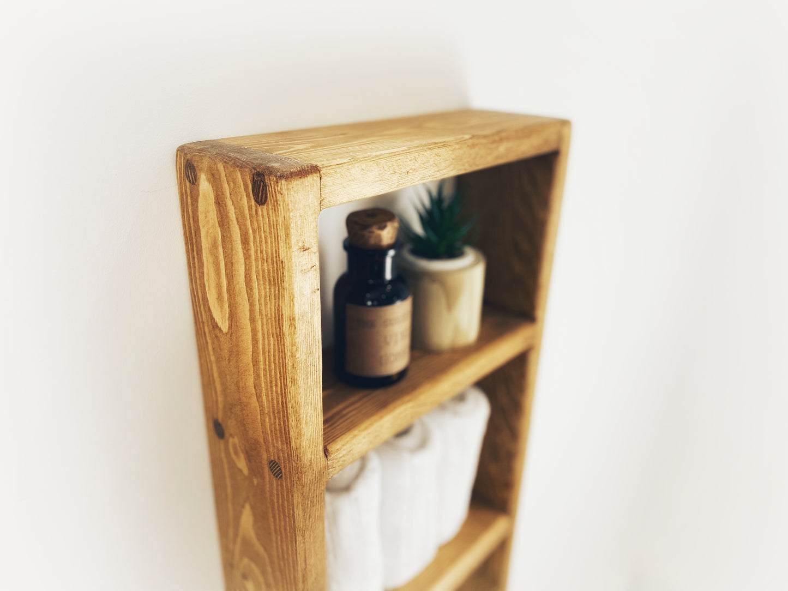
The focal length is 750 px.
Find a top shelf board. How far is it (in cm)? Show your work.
Position in the image: (403, 150)
Edges: (202, 146), (567, 131)
Apparent span = √((567 - 202)² + (146 - 131)²) = 365 px
Actual span ≈ 24.2 cm
Depth = focal length × actual span / apparent span = 750 × 24.2 / 365 = 49.7 cm
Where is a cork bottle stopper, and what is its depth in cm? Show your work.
Position in the image: (373, 228)
Edges: (347, 228), (398, 229)
Apparent span = √((398 - 347)² + (229 - 228)²) = 51 px
Actual span ≈ 3.5 cm
Depth = focal length × actual span / apparent span = 750 × 3.5 / 51 = 51.5 cm
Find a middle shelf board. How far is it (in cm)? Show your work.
Position in the image: (416, 390)
Edges: (323, 437), (533, 322)
Apparent span = √((533 - 323)² + (437 - 322)²) = 239 px
Actual span ≈ 17.6 cm
Depth = focal length × actual span / apparent span = 750 × 17.6 / 239 = 55.2 cm
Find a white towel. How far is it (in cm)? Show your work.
Position in the image: (458, 456)
Edges: (445, 542), (467, 387)
Apparent span = √((467 - 445)² + (542 - 387)²) = 157 px
Actual span ≈ 14.0 cm
Depth = focal length × actual span / apparent span = 750 × 14.0 / 157 = 66.9 cm
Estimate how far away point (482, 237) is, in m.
0.683
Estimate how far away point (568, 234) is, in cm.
81.7
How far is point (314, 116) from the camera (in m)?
0.540
